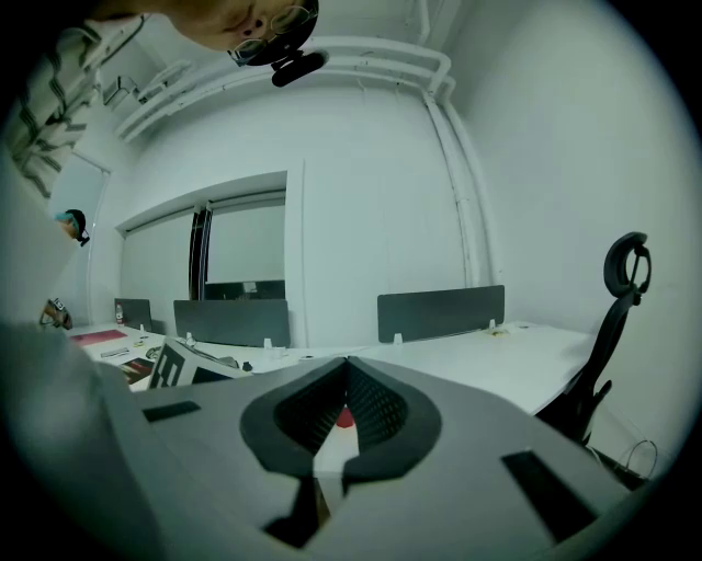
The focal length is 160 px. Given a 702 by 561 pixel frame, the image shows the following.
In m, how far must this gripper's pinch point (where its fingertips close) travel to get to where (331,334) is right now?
0.801

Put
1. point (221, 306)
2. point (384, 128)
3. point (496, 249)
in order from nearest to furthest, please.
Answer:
point (221, 306)
point (496, 249)
point (384, 128)

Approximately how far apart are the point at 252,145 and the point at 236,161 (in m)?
0.168

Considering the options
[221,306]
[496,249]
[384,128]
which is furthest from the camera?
[384,128]

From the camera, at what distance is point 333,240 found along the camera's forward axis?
35.07 inches

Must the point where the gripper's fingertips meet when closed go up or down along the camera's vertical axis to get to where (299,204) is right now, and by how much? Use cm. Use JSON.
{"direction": "up", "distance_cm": 47.3}

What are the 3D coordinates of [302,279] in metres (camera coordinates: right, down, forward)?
(-0.241, 0.009, 0.858)

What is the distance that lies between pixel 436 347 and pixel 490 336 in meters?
0.332

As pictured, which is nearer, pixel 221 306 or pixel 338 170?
pixel 221 306

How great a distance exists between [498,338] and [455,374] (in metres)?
0.442

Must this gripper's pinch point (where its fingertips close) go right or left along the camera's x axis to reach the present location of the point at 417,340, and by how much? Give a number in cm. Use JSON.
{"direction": "right", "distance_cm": 35.2}

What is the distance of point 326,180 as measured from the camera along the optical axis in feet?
2.971

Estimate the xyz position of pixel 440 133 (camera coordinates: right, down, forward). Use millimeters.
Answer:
(705, -1112, 934)

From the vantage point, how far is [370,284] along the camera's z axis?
88.9 cm

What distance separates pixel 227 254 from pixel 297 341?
2.616ft

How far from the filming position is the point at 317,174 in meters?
0.905

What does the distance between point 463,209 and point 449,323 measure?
702 millimetres

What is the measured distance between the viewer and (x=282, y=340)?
757 mm

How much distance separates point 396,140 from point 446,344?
4.302 ft

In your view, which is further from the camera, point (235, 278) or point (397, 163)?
point (235, 278)

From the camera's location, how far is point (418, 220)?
92.3cm

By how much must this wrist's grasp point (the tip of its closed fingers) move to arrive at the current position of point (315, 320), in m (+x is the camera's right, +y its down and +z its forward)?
(-0.167, 0.172, 0.757)

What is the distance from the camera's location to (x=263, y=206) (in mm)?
1046

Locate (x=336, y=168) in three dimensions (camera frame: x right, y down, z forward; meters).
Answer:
(-0.073, -0.677, 0.913)

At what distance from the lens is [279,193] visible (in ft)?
3.431

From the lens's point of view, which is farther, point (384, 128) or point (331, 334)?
point (384, 128)

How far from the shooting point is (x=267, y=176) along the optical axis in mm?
903
